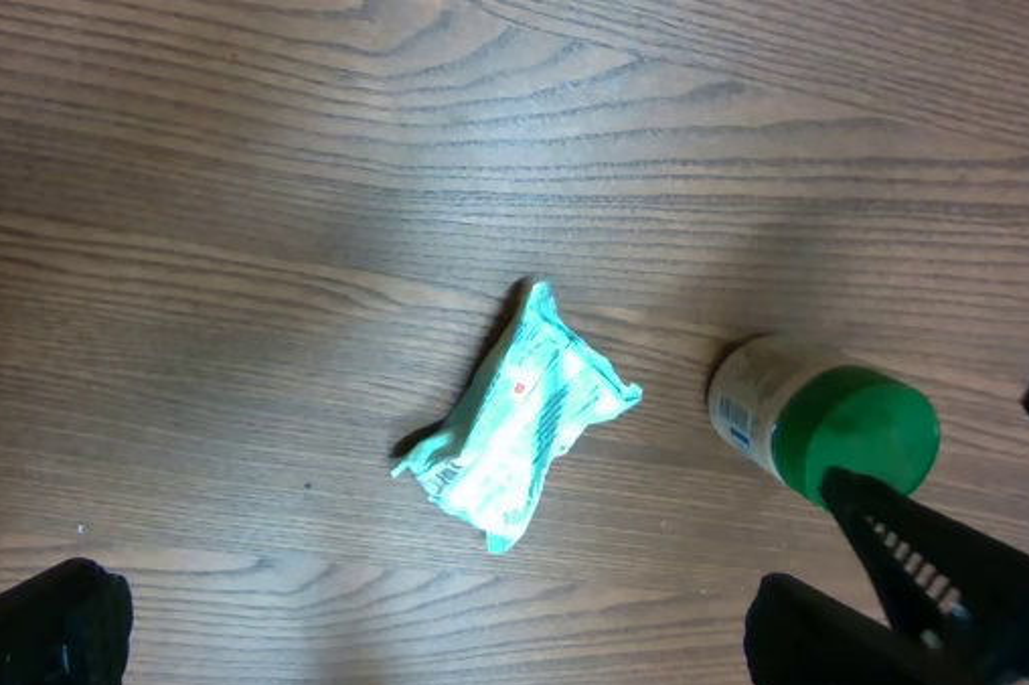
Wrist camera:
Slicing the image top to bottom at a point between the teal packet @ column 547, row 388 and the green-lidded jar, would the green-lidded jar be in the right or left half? right
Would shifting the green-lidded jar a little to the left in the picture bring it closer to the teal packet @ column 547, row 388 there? yes
